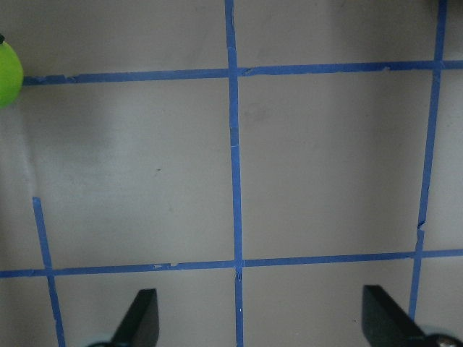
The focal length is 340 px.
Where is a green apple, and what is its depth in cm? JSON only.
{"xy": [11, 75], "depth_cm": 33.7}
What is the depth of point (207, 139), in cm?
40.0
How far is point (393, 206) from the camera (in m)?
0.427
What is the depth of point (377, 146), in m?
0.408
